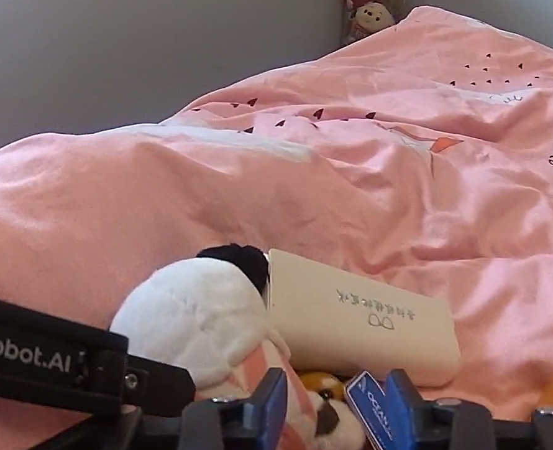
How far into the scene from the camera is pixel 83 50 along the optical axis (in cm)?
126.2

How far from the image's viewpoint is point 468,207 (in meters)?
0.42

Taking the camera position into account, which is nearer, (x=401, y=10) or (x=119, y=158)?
(x=119, y=158)

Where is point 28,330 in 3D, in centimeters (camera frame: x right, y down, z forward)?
(-5.4, 2.1, 8.8)

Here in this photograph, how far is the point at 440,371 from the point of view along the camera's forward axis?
0.29m

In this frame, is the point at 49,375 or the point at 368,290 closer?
the point at 49,375

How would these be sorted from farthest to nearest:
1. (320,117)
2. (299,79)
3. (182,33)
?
(182,33), (299,79), (320,117)

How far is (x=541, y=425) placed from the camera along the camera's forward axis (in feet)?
0.25

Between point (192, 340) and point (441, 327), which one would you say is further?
point (441, 327)

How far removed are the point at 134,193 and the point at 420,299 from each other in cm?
20.5

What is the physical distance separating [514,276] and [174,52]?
141.8 centimetres

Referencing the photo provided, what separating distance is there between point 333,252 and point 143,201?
0.16 m

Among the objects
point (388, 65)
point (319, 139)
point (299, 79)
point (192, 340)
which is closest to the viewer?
point (192, 340)

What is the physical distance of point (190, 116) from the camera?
531mm

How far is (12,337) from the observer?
86mm

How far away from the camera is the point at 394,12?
1917 mm

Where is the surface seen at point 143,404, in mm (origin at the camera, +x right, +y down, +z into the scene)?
(-45, 57, 141)

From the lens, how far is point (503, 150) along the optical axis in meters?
0.57

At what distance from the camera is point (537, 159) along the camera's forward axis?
560 mm

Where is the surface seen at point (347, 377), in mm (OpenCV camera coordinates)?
(41, 91, 267)

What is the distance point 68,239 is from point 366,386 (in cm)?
18.8

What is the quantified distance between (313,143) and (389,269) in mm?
162

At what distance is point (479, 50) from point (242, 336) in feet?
3.06
